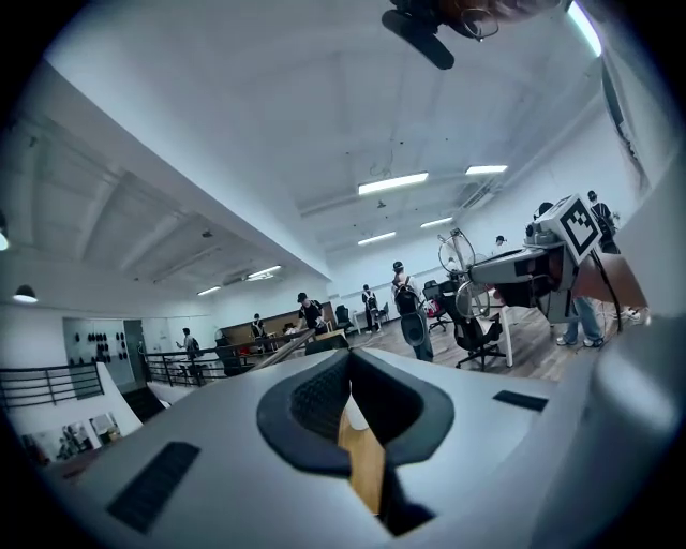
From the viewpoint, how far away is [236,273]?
5116 millimetres

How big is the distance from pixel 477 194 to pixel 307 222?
5263mm

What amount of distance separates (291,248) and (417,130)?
304.3cm

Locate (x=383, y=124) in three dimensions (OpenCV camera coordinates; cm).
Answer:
(64.8, -235.6, 203.1)

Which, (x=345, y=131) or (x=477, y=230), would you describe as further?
(x=477, y=230)

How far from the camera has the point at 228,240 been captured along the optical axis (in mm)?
3454

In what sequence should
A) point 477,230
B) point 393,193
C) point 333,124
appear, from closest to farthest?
point 333,124 → point 393,193 → point 477,230

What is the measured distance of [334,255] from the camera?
18.574 ft

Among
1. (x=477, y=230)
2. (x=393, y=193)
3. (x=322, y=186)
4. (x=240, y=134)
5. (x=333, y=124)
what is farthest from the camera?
(x=477, y=230)

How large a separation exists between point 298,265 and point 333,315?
2848mm

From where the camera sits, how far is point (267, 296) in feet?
17.534

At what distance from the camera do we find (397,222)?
5.419 metres

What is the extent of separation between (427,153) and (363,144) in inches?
60.64

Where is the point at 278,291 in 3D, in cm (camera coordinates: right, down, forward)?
(-225.1, 69.2, 538.0)

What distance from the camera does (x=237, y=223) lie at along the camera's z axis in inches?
47.96

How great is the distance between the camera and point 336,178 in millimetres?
3045

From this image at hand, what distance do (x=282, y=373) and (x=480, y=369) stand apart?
8.592 ft

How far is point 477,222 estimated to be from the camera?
4.553 metres

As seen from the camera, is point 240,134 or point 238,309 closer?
point 240,134

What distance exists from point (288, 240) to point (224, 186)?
4.492 ft

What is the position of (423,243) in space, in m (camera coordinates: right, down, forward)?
(2.956, -1.000, 5.493)

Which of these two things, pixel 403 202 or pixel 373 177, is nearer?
pixel 373 177

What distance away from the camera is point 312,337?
2.397 m
